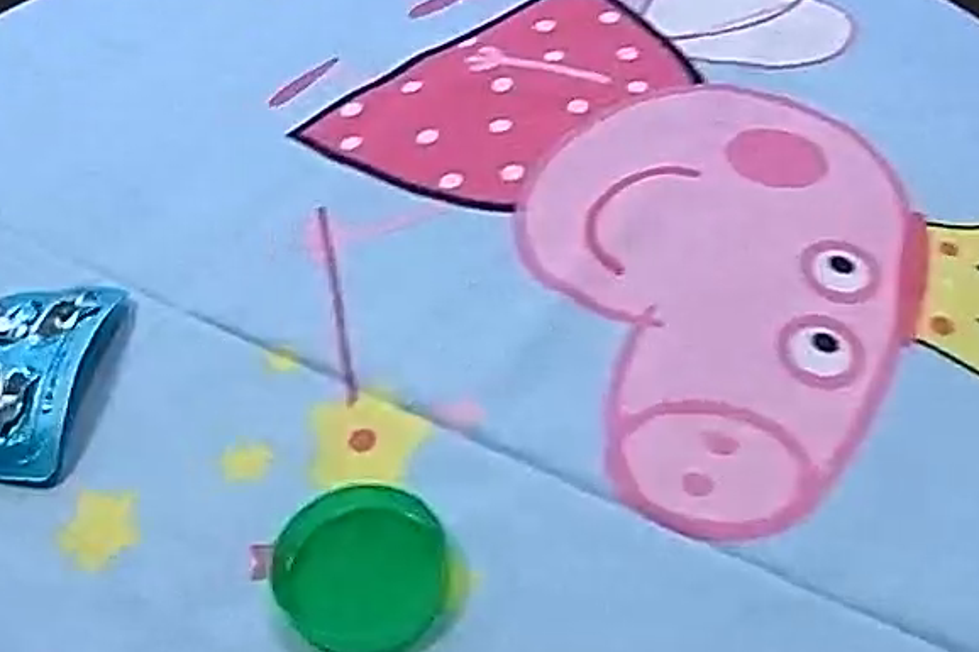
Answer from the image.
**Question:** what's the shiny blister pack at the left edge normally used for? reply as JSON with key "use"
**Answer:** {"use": "holding individually sealed pills or tablets"}

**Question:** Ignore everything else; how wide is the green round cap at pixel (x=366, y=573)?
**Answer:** approx. 4 centimeters

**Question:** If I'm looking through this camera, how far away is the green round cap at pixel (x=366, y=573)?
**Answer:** approx. 22 centimeters

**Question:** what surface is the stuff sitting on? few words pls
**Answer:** light blue surface with a cartoon pig print

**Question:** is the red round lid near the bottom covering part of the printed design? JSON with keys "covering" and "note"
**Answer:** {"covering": true, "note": "the round lid is green, not red"}

